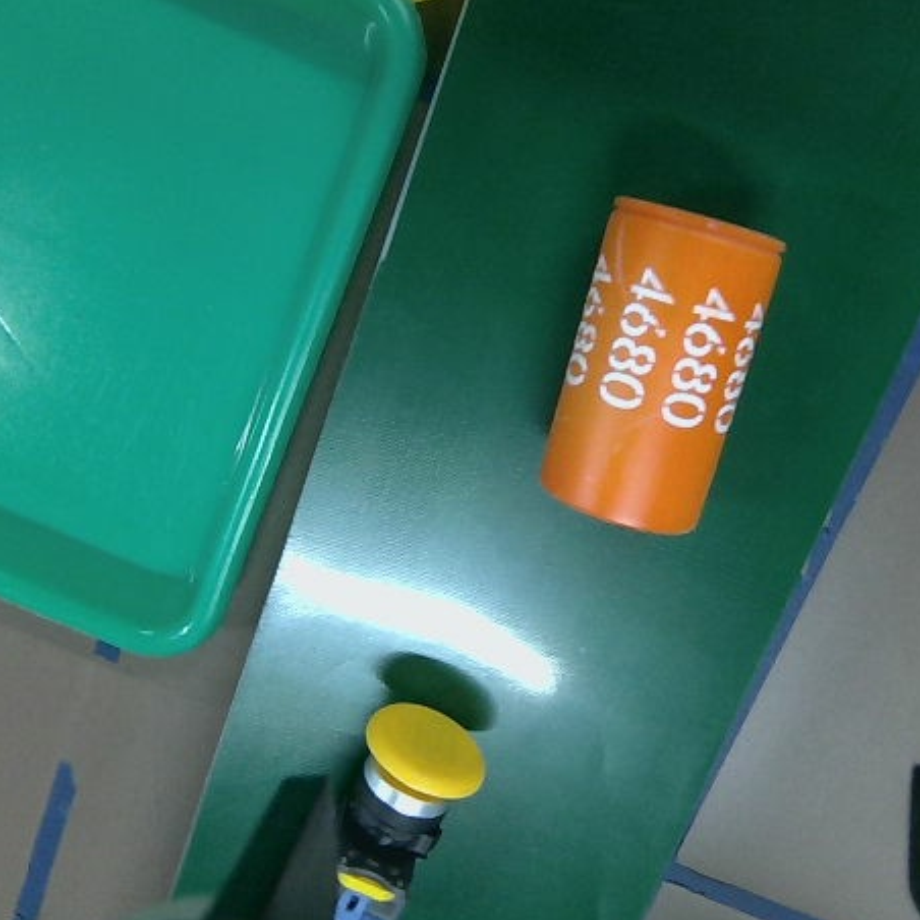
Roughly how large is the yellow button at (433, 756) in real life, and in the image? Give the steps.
Actual size ≈ 3.9 cm
Opposite edges: (374, 713), (475, 788)
Size in the image = √((475 - 374)² + (788 - 713)²) = 126 px
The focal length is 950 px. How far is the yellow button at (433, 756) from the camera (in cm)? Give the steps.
Distance = focal length × actual size / size in the image = 950 × 3.9 / 126 = 29.4 cm
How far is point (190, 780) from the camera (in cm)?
38.8
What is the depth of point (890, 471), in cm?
34.8
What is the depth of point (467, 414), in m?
0.280
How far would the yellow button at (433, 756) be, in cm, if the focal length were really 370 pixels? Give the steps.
Distance = focal length × actual size / size in the image = 370 × 3.9 / 126 = 11.5 cm
